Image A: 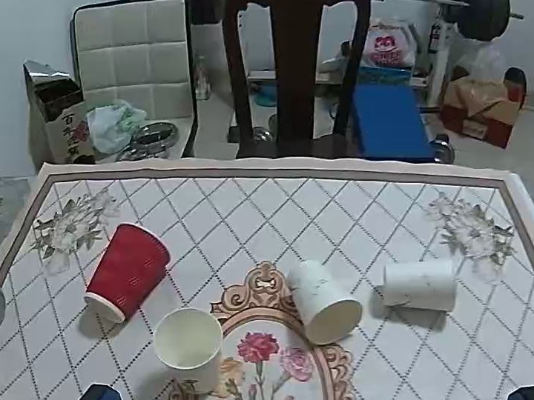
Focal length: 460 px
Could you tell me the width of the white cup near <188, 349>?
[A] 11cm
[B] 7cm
[B]
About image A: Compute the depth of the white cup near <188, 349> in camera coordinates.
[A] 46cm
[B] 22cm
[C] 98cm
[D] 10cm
[A]
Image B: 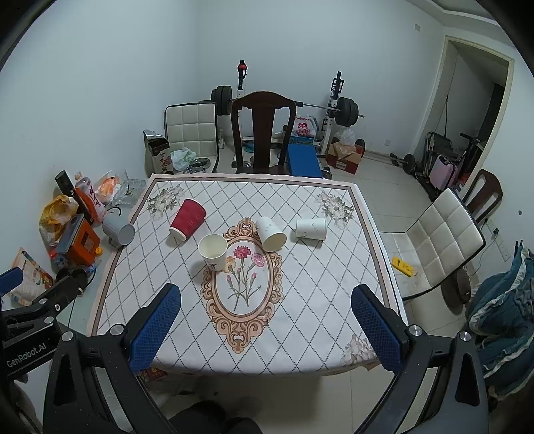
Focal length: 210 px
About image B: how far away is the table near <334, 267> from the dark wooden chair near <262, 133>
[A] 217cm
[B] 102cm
[B]
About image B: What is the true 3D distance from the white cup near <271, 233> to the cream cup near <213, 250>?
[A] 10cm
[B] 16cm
[B]
